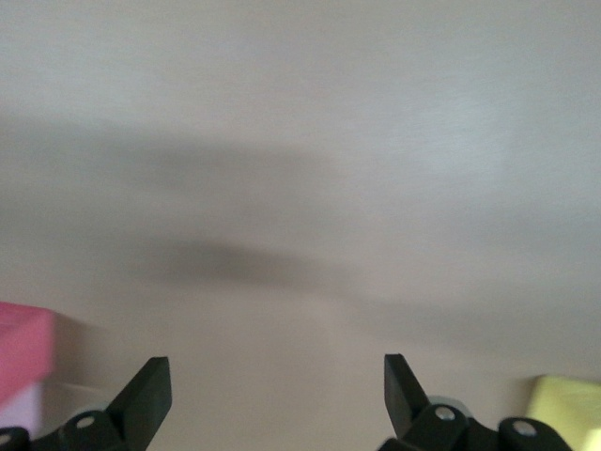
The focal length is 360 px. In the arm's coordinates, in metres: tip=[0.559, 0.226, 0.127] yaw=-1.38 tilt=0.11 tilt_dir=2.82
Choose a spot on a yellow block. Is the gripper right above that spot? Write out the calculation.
Yellow block: at (566, 403)
Going straight down, the gripper lands at: (296, 267)
Error right in the image: about 0.208 m
Error up in the image: about -0.100 m
Image right, in the arm's axes = (cos(yaw), sin(yaw)) = (cos(-1.38), sin(-1.38)) = (0.190, -0.982)
Image up, in the arm's axes = (-sin(yaw), cos(yaw)) = (0.982, 0.190)
Move = error right * image right + error up * image up = 0.208 * (0.190, -0.982) + (-0.100) * (0.982, 0.190) = (-0.059, -0.223) m
Goal = tip + move = (0.559, 0.226) + (-0.059, -0.223) = (0.500, 0.003) m
Distance to move = sqrt((-0.059)^2 + (-0.223)^2) = 0.231 m
Lined up (within 0.02 m)? 0.231 >= 0.02, so no
